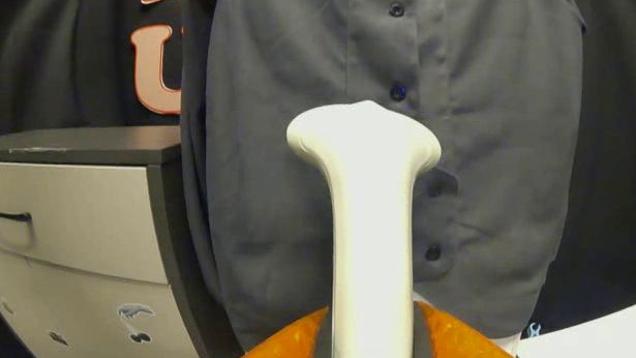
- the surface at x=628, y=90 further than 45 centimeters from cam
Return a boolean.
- true
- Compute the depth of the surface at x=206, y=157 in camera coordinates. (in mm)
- The depth is 303 millimeters.
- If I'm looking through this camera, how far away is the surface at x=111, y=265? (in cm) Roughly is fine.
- The surface at x=111, y=265 sits about 33 centimeters away.
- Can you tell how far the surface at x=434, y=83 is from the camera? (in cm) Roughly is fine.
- Maybe 30 centimeters.
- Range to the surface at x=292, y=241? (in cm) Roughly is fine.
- The surface at x=292, y=241 sits about 32 centimeters away.
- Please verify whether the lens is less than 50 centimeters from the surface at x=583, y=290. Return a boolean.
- false
